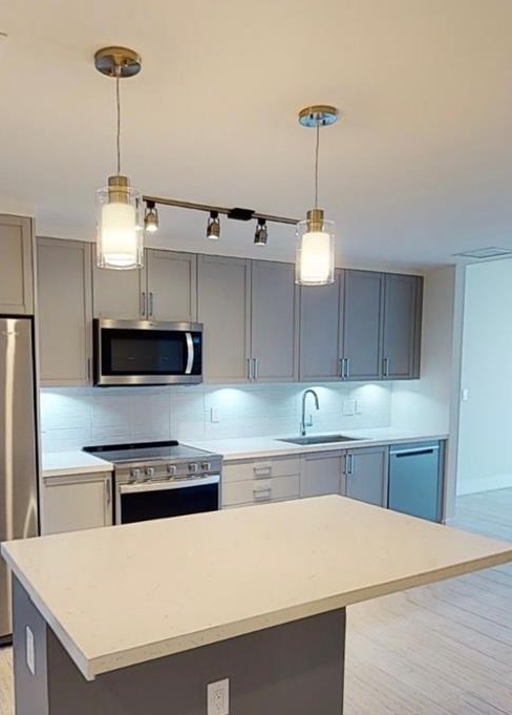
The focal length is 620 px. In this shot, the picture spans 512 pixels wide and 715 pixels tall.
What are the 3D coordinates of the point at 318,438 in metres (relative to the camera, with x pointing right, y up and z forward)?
(0.54, -0.73, 5.47)

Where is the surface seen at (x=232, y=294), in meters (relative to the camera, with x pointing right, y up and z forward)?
(-0.19, 0.44, 4.67)

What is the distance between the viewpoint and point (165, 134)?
2.49 m

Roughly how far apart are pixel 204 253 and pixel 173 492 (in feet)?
5.70

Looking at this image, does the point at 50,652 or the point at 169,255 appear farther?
the point at 169,255

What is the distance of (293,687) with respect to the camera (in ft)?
6.79

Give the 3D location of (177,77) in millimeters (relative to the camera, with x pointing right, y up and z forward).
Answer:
(-246, 837, 1991)

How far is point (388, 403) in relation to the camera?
20.5 ft

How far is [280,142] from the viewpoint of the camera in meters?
2.60

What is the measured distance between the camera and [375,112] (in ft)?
7.69

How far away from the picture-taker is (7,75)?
1.91 metres

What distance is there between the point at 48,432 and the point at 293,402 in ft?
7.23

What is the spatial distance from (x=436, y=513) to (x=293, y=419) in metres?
1.61

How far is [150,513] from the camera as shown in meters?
3.80

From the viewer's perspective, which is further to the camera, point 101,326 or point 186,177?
point 101,326

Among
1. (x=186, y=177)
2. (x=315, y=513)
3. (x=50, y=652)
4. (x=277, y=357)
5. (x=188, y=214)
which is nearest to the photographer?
(x=50, y=652)

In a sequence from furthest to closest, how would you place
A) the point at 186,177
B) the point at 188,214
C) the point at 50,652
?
the point at 188,214
the point at 186,177
the point at 50,652

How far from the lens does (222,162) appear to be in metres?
2.85

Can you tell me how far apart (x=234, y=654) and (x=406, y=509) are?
12.3 feet

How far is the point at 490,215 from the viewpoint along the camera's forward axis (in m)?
4.01

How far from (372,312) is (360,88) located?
11.7ft

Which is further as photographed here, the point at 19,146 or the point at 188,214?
the point at 188,214

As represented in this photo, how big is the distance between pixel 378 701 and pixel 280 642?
106cm
